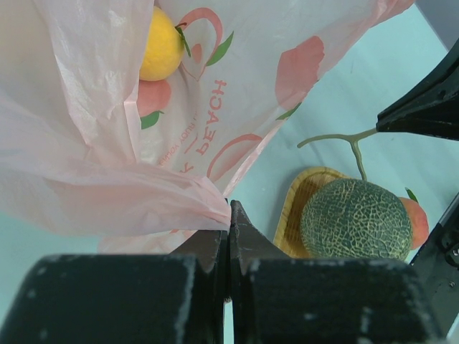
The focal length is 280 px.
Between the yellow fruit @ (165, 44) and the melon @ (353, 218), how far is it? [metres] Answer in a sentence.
In the real scene, the melon @ (353, 218) and the yellow fruit @ (165, 44) are separated by 0.266 metres, point to point.
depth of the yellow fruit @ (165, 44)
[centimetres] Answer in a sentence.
The camera sees the yellow fruit @ (165, 44) at a depth of 30.0 centimetres.
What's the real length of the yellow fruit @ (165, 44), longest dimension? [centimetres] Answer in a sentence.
In the real world, the longest dimension of the yellow fruit @ (165, 44) is about 6.7 centimetres.
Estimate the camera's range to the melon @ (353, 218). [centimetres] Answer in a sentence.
The melon @ (353, 218) has a depth from the camera of 27.3 centimetres.
